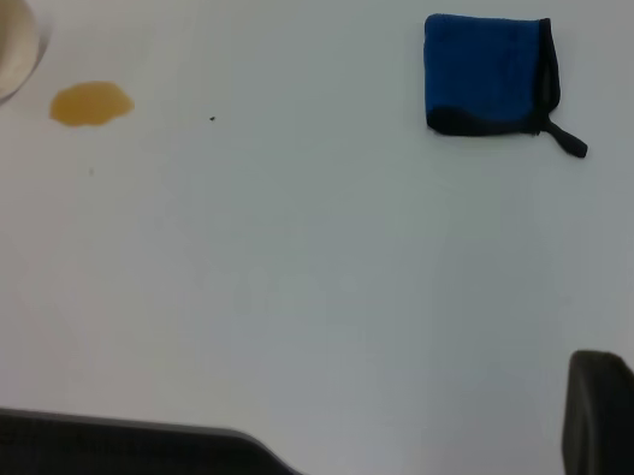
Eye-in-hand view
A cursor meant for the stain was placed on the rag by mistake. Which direction, as seen in this photo, corrects it: left or right?
a) right
b) left
b
After a left-right flip of the image, is the stain to the left or right of the rag?
a) left
b) right
b
